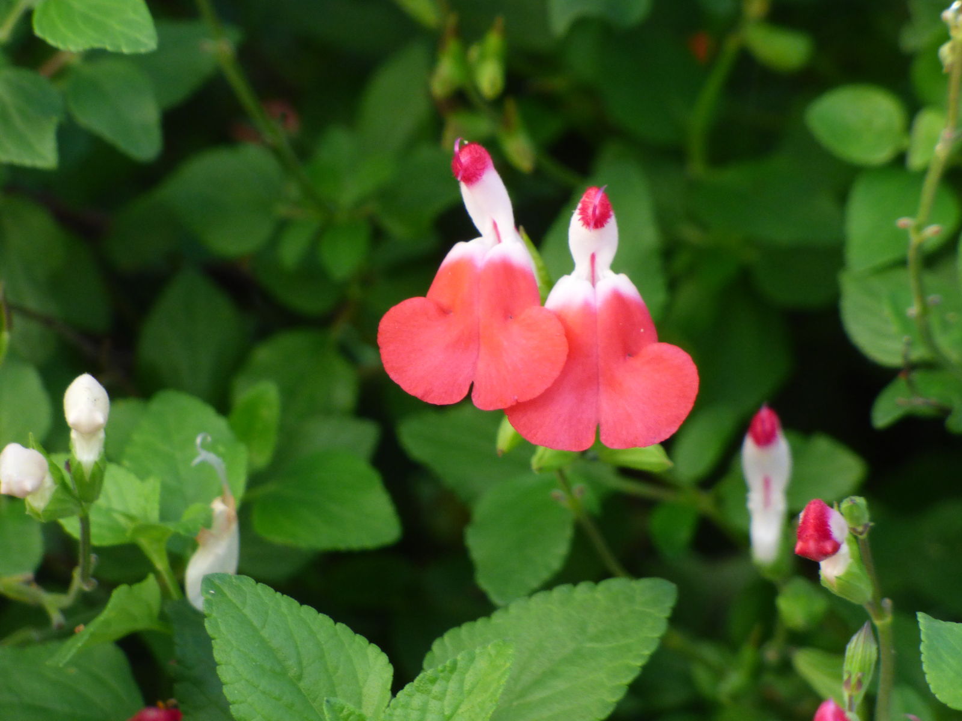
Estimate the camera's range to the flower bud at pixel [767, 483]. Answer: Its depth is about 16.0 centimetres.
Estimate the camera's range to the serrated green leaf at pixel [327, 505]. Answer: Its depth is about 16.7 centimetres.
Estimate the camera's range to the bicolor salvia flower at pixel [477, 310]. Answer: Its depth is about 13.8 centimetres.
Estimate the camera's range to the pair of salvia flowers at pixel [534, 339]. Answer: Its depth is about 13.4 centimetres.
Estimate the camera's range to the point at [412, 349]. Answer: Its depth is about 13.8 centimetres.
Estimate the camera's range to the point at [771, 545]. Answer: Its depth is about 16.1 centimetres.
